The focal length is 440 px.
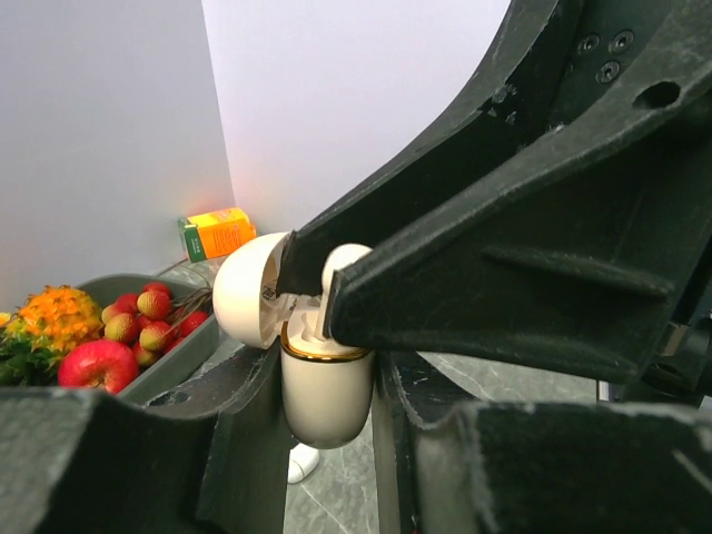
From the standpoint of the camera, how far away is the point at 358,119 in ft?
2.421

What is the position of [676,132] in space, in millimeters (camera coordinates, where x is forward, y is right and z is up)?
(89, 66, 28)

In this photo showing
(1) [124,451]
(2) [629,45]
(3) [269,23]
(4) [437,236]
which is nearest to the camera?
(1) [124,451]

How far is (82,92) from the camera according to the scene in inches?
25.23

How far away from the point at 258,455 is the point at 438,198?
7.7cm

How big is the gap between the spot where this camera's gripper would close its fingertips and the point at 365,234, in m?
0.046

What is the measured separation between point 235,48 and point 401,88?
1.072 feet

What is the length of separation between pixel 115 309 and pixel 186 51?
48.7 centimetres

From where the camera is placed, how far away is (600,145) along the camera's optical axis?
82 mm

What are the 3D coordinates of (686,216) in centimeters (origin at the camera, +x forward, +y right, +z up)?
(9.4, 7.3, 1.2)

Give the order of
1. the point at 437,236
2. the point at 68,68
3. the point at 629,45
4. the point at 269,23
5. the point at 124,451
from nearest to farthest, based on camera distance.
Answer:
the point at 124,451, the point at 437,236, the point at 629,45, the point at 68,68, the point at 269,23

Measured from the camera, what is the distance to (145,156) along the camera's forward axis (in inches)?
29.56

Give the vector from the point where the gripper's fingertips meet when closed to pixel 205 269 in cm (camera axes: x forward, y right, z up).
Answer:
(65.7, -27.1, 1.8)

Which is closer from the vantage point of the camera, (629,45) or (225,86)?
(629,45)

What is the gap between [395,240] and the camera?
0.286 ft

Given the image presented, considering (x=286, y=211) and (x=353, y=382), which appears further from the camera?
(x=286, y=211)

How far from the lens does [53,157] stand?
0.627m

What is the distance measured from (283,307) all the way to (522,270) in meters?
0.058

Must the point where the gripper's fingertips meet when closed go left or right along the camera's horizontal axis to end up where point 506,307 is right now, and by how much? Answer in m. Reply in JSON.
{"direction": "right", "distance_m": 0.040}

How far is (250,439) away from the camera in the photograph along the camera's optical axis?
0.076m

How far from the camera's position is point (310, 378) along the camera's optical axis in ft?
0.325

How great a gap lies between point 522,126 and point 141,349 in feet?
1.728

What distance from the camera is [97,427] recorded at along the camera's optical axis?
3.6 centimetres

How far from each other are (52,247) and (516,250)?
0.748 m

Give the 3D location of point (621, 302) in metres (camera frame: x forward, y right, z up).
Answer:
(0.106, 0.065, -0.008)

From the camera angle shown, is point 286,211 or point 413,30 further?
point 286,211

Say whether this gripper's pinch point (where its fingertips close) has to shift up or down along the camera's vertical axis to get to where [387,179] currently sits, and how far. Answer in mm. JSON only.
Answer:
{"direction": "up", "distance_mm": 41}
